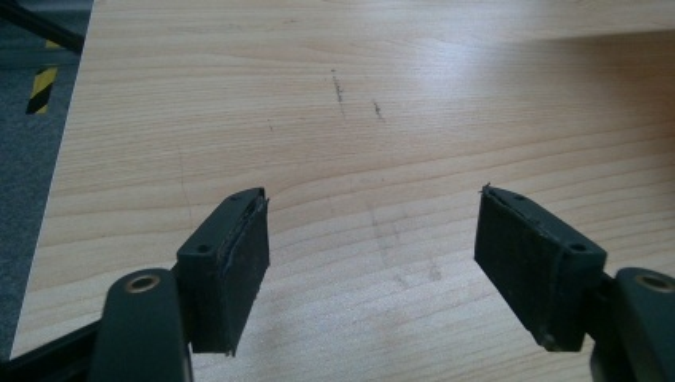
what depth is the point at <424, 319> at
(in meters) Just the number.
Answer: 0.135
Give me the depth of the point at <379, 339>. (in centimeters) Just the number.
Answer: 13.0
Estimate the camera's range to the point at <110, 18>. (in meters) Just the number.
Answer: 0.214
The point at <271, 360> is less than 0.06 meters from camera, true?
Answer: no
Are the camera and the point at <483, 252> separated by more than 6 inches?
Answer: no
